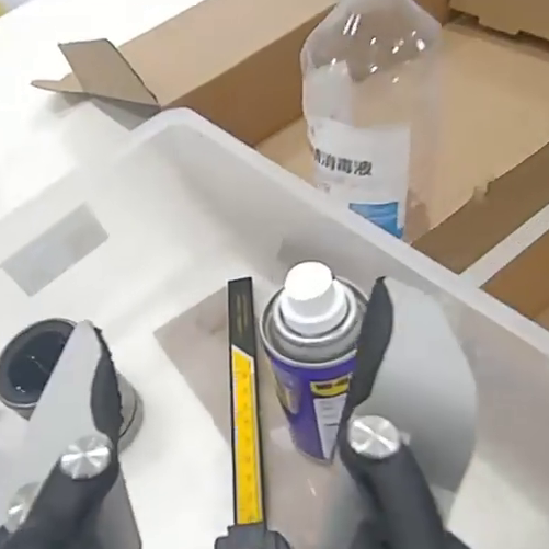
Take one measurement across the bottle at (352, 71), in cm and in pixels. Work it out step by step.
Real size ~ 5.7 cm
Edges: (303, 70), (438, 75)
Apparent size = sqrt((438 - 303)**2 + (75 - 70)**2) = 135 px
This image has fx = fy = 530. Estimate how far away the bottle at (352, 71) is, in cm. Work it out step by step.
Distance = focal length * real size / apparent size = 530 * 5.7 / 135 = 22.4 cm
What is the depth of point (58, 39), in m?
0.651
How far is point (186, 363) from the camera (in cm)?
31.9
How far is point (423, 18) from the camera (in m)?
0.210
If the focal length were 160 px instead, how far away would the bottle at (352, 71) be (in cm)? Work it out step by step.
Distance = focal length * real size / apparent size = 160 * 5.7 / 135 = 6.8 cm
